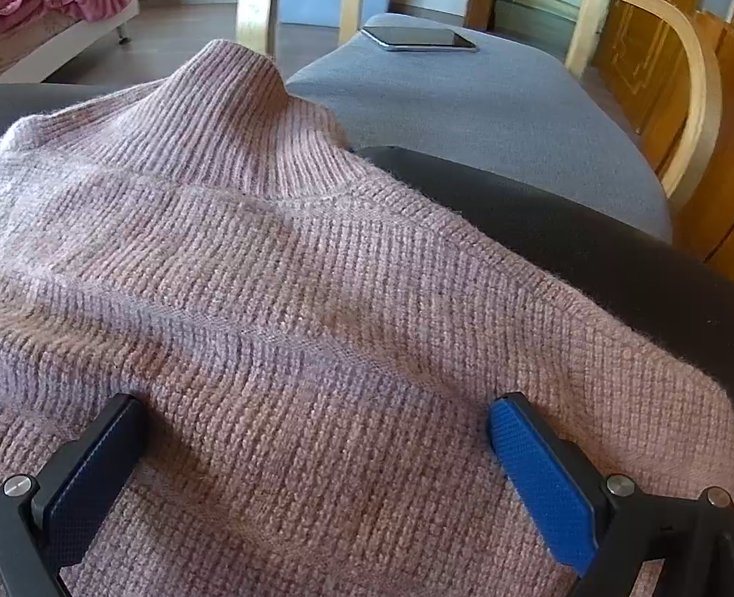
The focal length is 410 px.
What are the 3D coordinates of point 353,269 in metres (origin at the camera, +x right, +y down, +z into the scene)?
(-0.004, -0.010, 0.136)

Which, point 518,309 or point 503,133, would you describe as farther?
point 503,133

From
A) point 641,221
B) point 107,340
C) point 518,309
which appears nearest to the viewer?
point 107,340

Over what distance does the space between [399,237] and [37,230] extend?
146mm

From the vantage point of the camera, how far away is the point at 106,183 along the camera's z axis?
5.63 inches

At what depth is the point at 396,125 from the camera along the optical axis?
0.369 m

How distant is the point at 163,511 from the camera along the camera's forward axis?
89 millimetres

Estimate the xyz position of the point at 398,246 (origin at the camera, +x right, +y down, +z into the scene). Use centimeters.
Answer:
(1.1, -1.8, 14.2)

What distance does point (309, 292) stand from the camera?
12.6cm

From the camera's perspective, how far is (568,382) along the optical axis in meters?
0.124

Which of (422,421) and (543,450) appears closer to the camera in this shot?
(543,450)

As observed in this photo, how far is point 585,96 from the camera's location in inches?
19.66

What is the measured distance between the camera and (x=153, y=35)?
5.101 feet

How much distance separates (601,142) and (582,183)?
11.2 cm

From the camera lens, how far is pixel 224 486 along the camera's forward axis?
0.095 meters

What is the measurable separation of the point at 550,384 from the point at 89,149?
217 millimetres

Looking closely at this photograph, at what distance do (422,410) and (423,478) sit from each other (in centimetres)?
1.9
